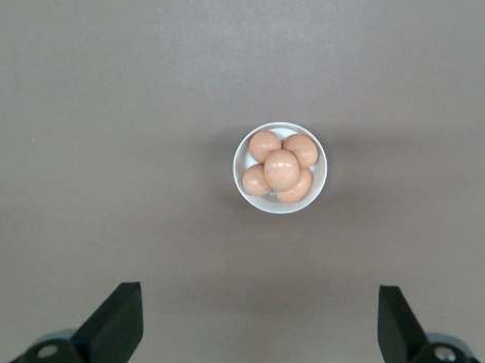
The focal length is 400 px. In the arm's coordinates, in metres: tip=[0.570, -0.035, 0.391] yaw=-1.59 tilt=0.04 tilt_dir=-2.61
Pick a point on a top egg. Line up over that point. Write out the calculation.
Top egg: pixel (281, 169)
Where the gripper would land: (272, 156)
Offset right in the picture ≈ 0.010 m
Offset up in the picture ≈ -0.016 m
Picture right, in the arm's axes = (cos(yaw), sin(yaw)) = (cos(-1.59), sin(-1.59)) = (-0.019, -1.000)
Picture up, in the arm's axes = (-sin(yaw), cos(yaw)) = (1.000, -0.019)
Move = offset right · picture right + offset up · picture up = 0.010 · (-0.019, -1.000) + (-0.016) · (1.000, -0.019) = (-0.016, -0.010) m
Goal = tip + move = (0.570, -0.035) + (-0.016, -0.010) = (0.554, -0.045) m
Length of the move = √((-0.016)² + (-0.010)²) = 0.019 m
Lined up before moving (within 0.02 m)? 0.019 < 0.02, so yes
